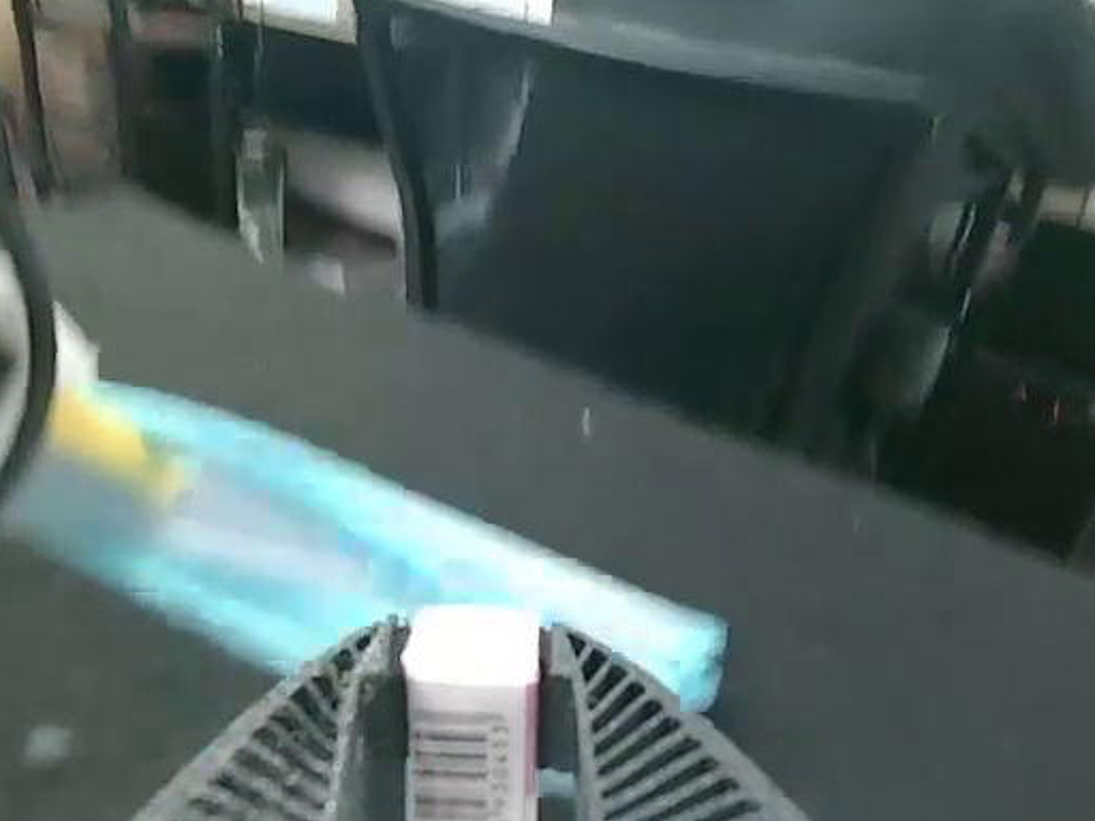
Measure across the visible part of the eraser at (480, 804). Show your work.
Real size ≈ 1.7 cm
Edges: (407, 804), (537, 804)
Size in pixels = 537 − 407 = 130 px
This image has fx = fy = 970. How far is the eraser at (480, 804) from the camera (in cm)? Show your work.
Distance = focal length × real size / size in pixels = 970 × 1.7 / 130 = 12.7 cm
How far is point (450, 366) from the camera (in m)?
0.510
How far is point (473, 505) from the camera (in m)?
0.405
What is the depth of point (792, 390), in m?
0.706
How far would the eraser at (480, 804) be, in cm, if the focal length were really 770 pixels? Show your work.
Distance = focal length × real size / size in pixels = 770 × 1.7 / 130 = 10.1 cm
